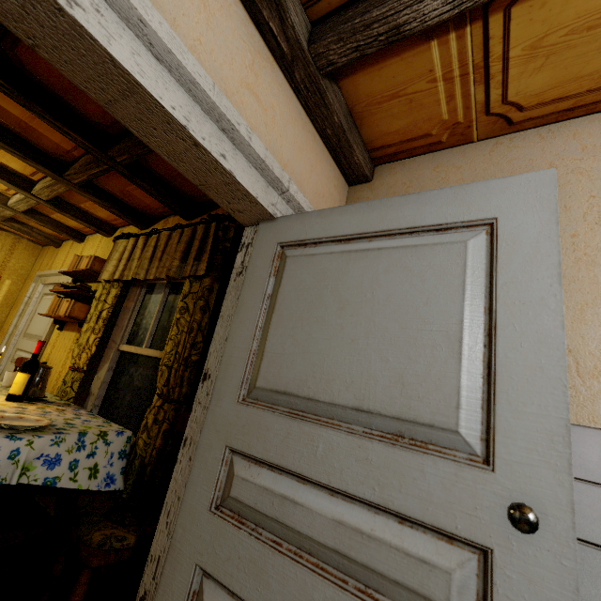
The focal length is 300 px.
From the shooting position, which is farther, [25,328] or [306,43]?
[25,328]

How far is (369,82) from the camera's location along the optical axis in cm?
153

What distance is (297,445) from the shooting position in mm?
965

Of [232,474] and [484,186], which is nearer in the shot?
[484,186]

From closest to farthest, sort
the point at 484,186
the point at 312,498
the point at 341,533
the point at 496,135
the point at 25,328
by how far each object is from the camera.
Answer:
the point at 341,533 → the point at 312,498 → the point at 484,186 → the point at 496,135 → the point at 25,328

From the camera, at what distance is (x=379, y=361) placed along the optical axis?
0.93 m

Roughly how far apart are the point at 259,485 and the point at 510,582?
0.67 meters

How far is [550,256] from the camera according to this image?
2.60 ft

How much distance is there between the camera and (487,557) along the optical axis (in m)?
0.66

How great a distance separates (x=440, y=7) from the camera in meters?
1.11

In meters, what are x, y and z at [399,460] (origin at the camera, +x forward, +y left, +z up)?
(0.80, -0.27, -0.43)

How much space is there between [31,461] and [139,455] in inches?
22.5

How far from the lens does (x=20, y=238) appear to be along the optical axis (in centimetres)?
512

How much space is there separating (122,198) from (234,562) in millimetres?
3394

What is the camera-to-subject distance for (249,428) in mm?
1080

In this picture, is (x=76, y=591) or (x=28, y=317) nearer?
(x=76, y=591)

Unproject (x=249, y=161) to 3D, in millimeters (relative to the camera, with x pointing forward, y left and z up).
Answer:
(1255, 214, 582)

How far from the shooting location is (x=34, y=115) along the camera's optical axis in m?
2.08

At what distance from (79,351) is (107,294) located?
623 millimetres

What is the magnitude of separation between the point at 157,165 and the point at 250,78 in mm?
1628

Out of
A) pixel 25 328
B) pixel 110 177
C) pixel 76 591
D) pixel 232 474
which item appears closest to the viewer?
pixel 232 474

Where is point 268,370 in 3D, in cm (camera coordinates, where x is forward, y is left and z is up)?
(113, 12, -26)

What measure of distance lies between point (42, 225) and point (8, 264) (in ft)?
5.50
